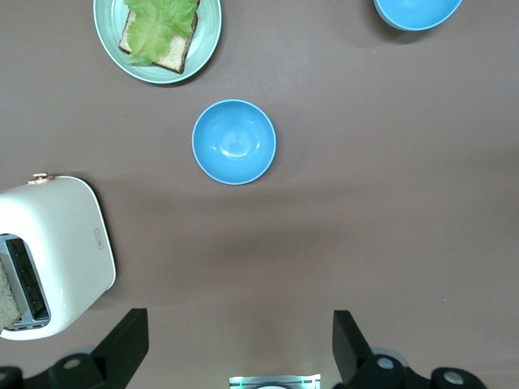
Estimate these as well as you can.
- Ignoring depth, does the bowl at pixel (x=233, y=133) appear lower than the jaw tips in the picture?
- No.
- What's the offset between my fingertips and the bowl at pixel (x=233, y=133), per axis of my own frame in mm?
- 39 mm to the left, 139 mm up and 380 mm forward from the fingertips.
